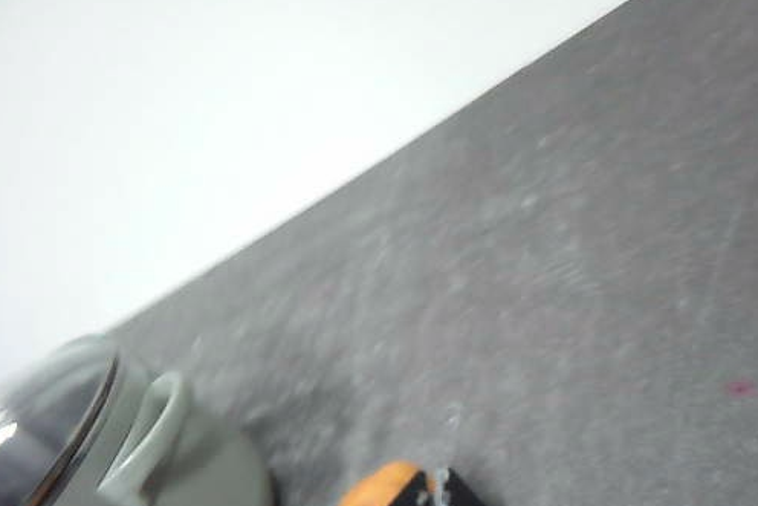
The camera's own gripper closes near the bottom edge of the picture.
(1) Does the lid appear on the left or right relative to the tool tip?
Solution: left
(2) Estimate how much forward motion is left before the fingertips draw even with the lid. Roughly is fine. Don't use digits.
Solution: twenty-nine centimetres
